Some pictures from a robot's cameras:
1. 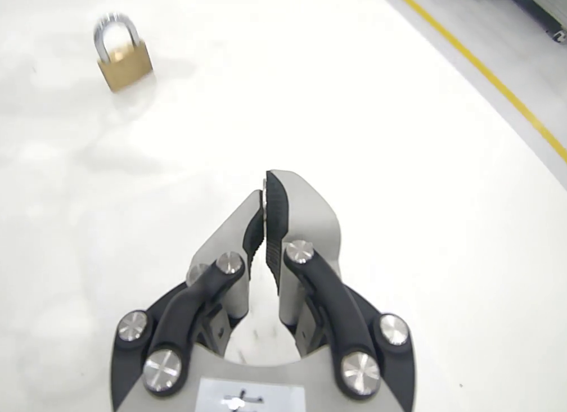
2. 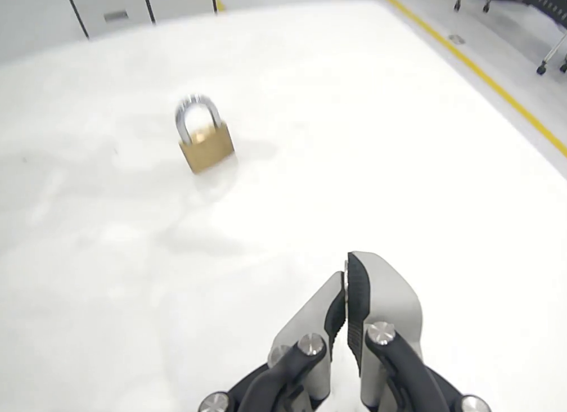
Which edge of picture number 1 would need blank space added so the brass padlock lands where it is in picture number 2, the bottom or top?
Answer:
top
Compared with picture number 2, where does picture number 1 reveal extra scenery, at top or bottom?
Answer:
bottom
